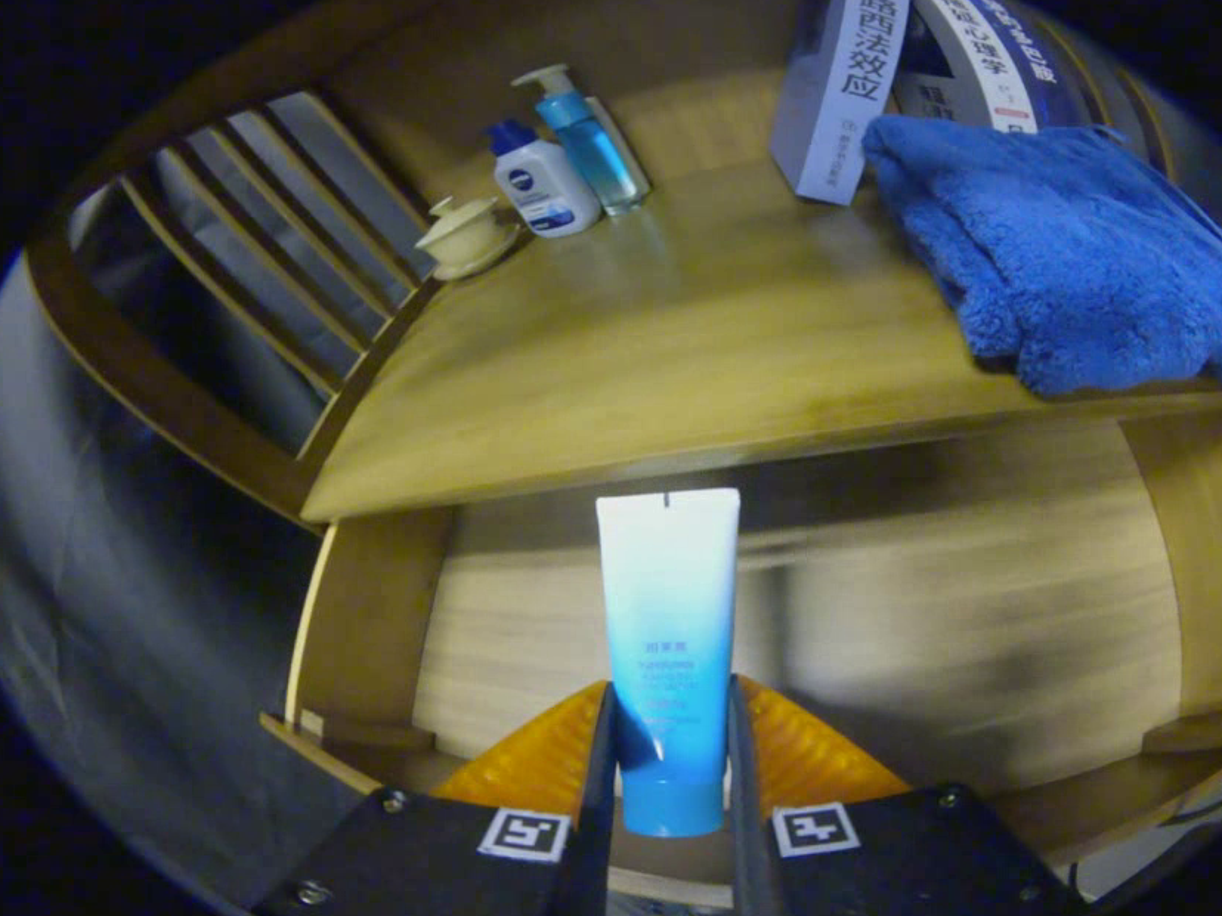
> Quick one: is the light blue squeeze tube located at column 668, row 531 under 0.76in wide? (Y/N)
N
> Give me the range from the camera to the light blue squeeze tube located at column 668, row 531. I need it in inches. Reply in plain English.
Approximately 4.9in.
